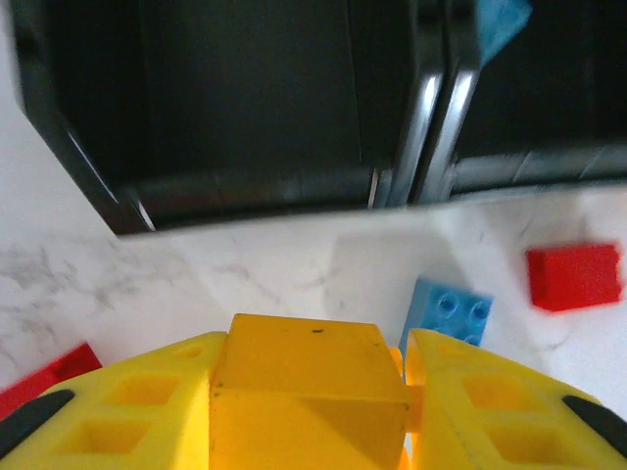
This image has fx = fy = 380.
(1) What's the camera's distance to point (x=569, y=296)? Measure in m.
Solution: Approximately 0.185m.
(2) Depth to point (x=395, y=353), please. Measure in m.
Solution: Estimated at 0.091m.
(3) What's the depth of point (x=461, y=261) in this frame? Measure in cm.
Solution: Estimated at 19.7cm.
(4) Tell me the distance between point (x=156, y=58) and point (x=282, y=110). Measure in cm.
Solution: It's about 6.3cm.
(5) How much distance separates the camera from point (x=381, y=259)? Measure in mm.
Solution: I'd say 194mm.
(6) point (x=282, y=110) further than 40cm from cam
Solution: No
